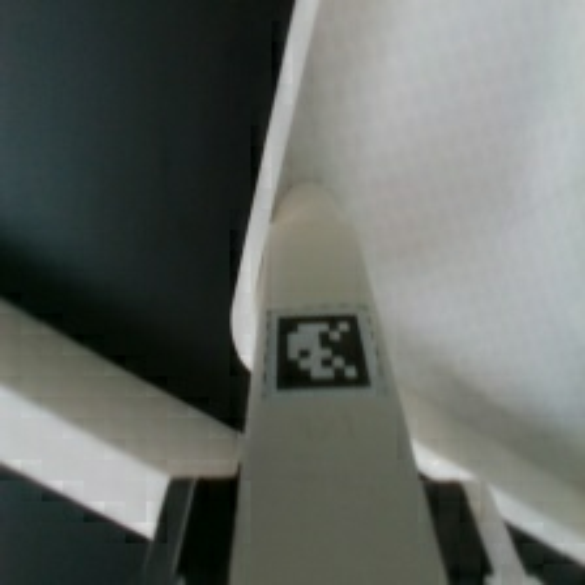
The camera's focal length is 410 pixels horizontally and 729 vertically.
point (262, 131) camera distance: 6.6 inches
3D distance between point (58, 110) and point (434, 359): 6.7 inches
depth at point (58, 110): 6.6 inches
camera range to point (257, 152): 6.6 inches
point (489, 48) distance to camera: 6.2 inches
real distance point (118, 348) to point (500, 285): 6.7 inches
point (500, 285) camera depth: 7.0 inches
